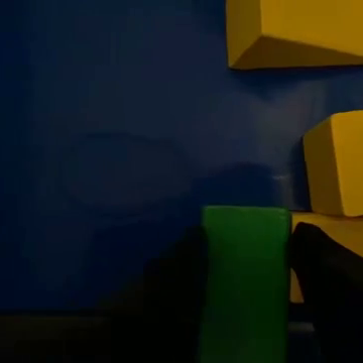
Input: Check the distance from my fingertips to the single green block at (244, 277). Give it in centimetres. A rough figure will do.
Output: 2 centimeters
